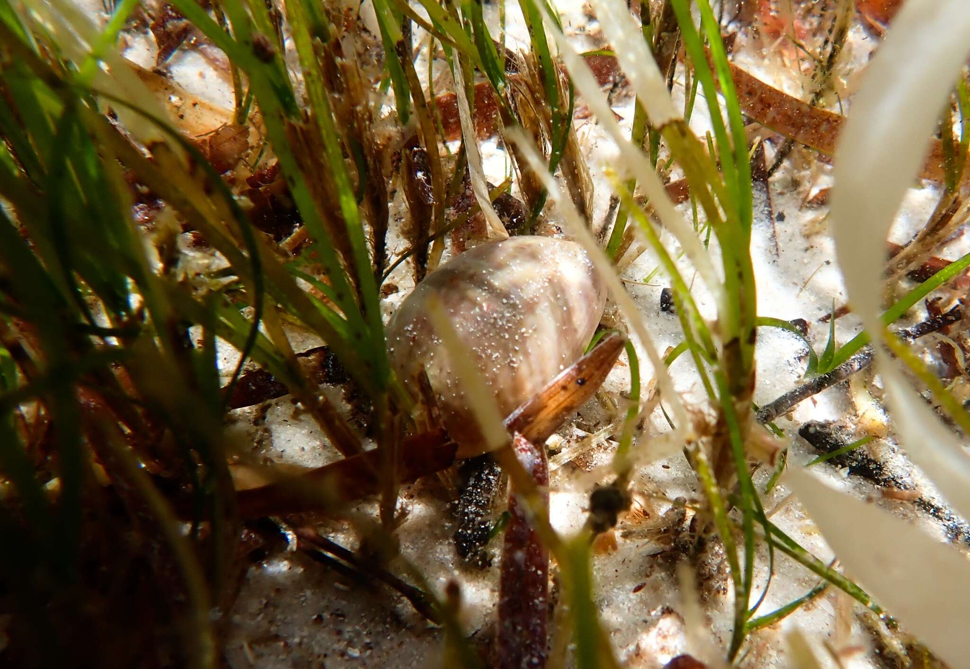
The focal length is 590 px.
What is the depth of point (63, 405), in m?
0.043
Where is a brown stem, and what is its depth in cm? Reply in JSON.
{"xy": [848, 369], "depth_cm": 7.8}
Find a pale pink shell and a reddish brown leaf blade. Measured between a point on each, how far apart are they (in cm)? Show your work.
Pale pink shell: at (499, 324), depth: about 6.6 cm
Reddish brown leaf blade: at (434, 444), depth: about 6.0 cm
Difference across the image: about 1.4 cm
Depth difference = 6.6 - 6.0 = 0.6 cm
Distance = sqrt(difference across the image^2 + depth difference^2) = sqrt(1.4^2 + 0.6^2) = 1.5 cm
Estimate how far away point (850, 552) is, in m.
0.048
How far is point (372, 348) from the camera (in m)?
0.054
